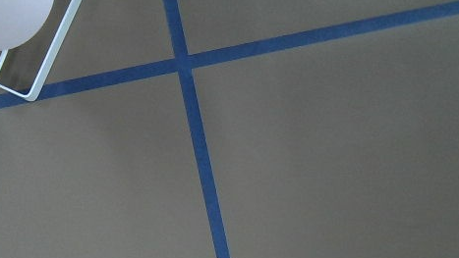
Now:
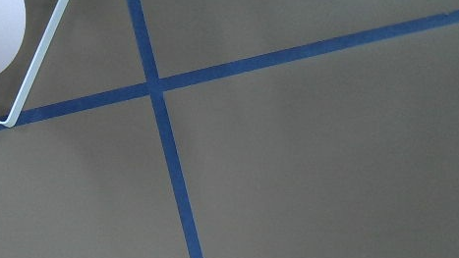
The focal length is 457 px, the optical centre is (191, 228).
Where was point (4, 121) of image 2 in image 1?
[26, 94]
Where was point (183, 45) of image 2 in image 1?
[214, 20]
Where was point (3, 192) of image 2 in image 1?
[22, 169]
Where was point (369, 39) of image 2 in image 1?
[408, 20]
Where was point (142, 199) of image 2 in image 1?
[166, 181]
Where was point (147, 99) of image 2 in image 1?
[175, 76]
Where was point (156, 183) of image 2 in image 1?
[181, 165]
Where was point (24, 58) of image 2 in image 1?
[47, 29]
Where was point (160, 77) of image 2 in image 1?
[189, 53]
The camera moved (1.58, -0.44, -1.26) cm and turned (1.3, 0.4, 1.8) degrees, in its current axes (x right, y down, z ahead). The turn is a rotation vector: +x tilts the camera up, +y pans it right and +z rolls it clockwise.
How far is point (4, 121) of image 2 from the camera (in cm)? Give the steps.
Same point in image 1: (26, 94)
Lens distortion: small
Corrected for the turn = (26, 94) rotated by (-1.3, -0.4, -1.8) degrees = (19, 110)
Parallax in x = 19 - 4 = 15 px
Pixels from centre = 19 - 191 = -172 px
Depth = (focal length × move right - pixels from centre × move ahead) / parallax = (457 × 1.58 - (-172) × (-1.26)) / 15 = (722.06 - 216.72) / 15 = 505.34 / 15 = 33.7 cm
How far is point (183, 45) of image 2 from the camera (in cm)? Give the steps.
Same point in image 1: (214, 20)
Lens distortion: small
Corrected for the turn = (214, 20) rotated by (-1.3, -0.4, -1.8) degrees = (204, 32)
Parallax in x = 204 - 183 = 21 px
Pixels from centre = 204 - 191 = 13 px
Depth = (focal length × move right - pixels from centre × move ahead) / parallax = (457 × 1.58 - 13 × (-1.26)) / 21 = (722.06 - (-16.38)) / 21 = 738.44 / 21 = 35.2 cm
